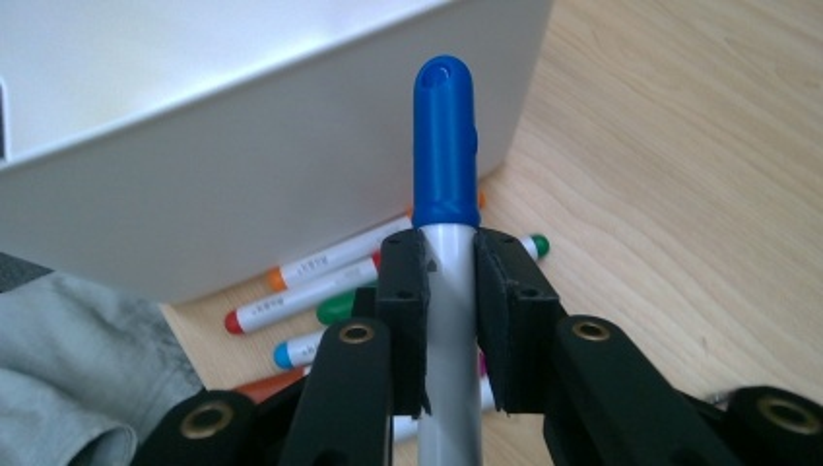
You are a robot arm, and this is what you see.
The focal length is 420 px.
- will need to grip the blue cap, how wide is it
- 1.5 cm
- Depth of the grey cloth from the viewer?
- 27.0 cm
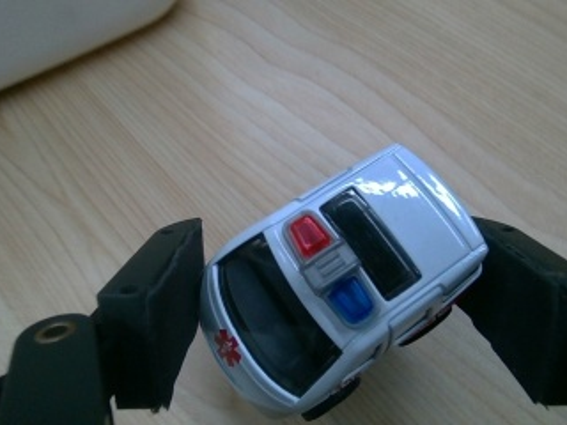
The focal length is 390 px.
- will need to grip the small white toy car, how wide is it
- 3.5 cm
- Depth of the small white toy car from the viewer?
- 7.4 cm
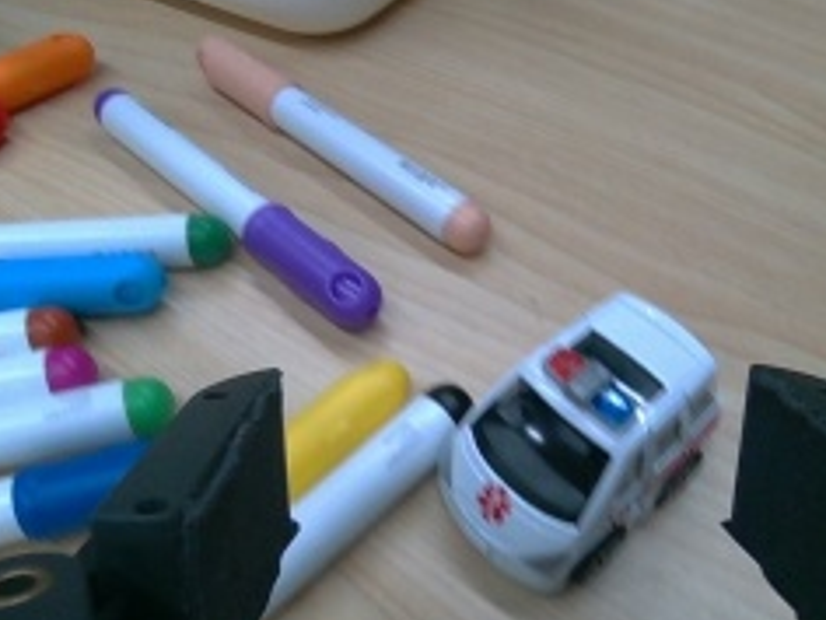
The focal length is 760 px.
- will need to grip the toy ambulance, how wide is it
- 4.4 cm
- Depth of the toy ambulance from the viewer?
- 15.2 cm
